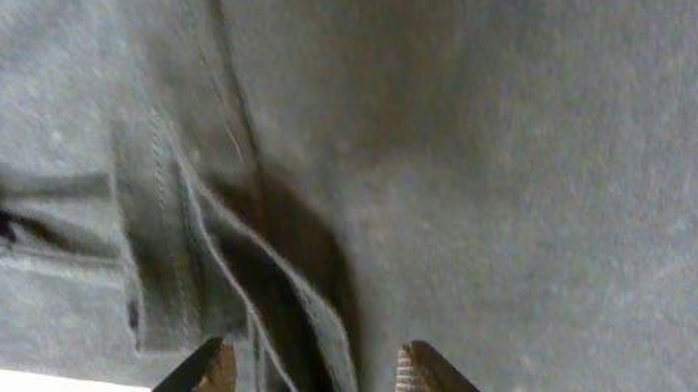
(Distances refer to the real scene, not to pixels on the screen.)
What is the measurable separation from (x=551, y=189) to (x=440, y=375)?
0.195 ft

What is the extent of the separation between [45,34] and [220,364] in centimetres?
9.2

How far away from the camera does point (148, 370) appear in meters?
0.18

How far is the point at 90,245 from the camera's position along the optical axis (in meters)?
0.14

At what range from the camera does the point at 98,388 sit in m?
0.19

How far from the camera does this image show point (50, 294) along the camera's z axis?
16.2 centimetres

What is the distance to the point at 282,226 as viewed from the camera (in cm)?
12.8

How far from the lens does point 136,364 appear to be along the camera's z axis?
0.573ft

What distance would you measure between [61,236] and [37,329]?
0.211ft

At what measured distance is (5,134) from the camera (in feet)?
0.42

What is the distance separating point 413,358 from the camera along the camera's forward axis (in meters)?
0.09

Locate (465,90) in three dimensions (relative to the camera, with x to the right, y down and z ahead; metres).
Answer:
(0.026, -0.024, 0.111)

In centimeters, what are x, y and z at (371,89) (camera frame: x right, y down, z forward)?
(0.5, -2.5, 11.2)

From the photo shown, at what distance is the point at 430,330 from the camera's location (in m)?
0.14

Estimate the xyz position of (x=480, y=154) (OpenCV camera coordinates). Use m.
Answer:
(0.031, -0.010, 0.116)

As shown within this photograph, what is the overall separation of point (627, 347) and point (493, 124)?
0.07m
